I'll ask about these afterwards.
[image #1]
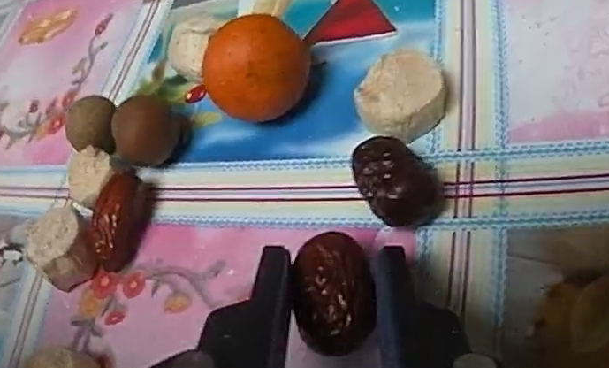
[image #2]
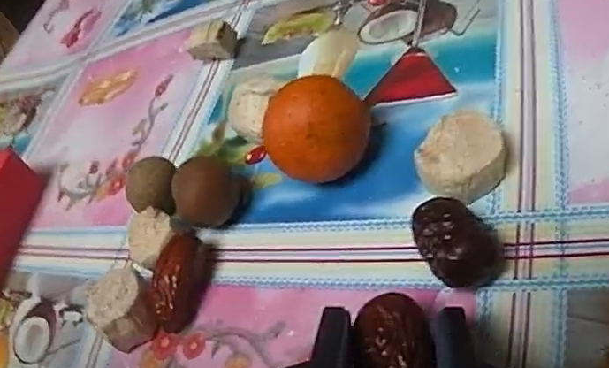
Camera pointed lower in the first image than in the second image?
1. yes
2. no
1.
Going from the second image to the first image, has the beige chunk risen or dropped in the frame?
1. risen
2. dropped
1.
